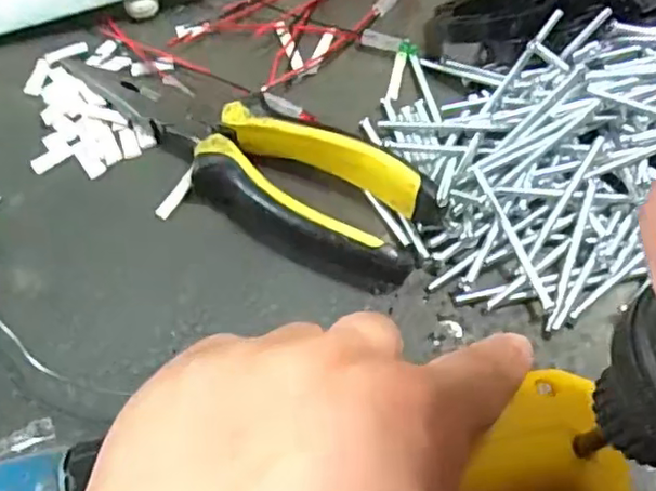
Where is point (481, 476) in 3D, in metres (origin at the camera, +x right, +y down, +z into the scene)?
(0.044, 0.066, 0.199)

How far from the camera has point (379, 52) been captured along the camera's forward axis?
0.336m

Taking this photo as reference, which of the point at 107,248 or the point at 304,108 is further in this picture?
the point at 304,108

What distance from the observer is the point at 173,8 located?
35.7 cm

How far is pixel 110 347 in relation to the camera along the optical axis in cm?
25.9

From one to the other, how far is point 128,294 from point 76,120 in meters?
0.095

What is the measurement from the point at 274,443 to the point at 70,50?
0.860 ft

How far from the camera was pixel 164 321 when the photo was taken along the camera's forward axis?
266 mm

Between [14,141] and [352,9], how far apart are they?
0.173 meters

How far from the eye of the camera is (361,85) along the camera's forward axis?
1.071 ft

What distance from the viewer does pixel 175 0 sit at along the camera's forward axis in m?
0.359

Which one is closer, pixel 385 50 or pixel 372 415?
pixel 372 415

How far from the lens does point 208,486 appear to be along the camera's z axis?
146mm

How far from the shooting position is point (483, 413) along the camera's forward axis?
7.41 inches

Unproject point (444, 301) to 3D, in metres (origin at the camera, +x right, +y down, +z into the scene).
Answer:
(0.043, 0.021, 0.261)

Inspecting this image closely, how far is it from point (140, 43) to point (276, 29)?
0.067 metres

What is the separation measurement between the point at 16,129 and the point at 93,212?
0.199 ft

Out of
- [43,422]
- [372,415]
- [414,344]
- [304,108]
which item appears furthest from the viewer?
[304,108]

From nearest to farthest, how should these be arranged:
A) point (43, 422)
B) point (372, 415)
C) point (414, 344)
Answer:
point (372, 415) → point (43, 422) → point (414, 344)

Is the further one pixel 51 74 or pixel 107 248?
pixel 51 74

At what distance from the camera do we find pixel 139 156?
0.309 metres

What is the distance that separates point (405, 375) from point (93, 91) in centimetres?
22.2

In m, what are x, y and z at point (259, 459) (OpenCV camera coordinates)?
(-0.015, 0.046, 0.150)
